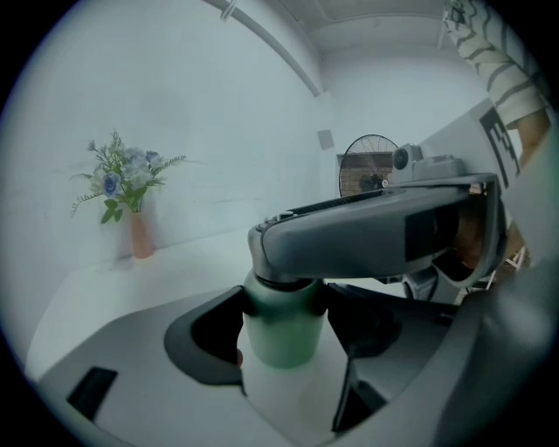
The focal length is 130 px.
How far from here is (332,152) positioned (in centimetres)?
131.5

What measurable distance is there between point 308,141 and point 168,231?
1225 millimetres

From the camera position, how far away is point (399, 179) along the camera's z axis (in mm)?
89

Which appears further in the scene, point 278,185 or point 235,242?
point 278,185

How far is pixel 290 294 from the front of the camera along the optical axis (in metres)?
0.067

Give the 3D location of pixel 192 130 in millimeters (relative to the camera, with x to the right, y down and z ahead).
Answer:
(-318, -330, 367)

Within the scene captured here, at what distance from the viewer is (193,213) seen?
0.428 m

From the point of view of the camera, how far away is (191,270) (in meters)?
0.264

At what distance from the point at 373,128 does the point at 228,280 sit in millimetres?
1710

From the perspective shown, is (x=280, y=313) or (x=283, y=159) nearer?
(x=280, y=313)

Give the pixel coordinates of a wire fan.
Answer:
(371, 175)

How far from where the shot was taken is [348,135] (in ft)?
3.884

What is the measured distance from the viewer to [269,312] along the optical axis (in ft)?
0.230

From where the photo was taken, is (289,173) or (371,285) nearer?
(371,285)

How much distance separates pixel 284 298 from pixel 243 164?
623 millimetres

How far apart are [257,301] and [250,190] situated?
61.0 cm

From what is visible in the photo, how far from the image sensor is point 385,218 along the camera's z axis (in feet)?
0.138

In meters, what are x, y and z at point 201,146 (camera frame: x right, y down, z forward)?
(-0.295, -0.281, 0.407)
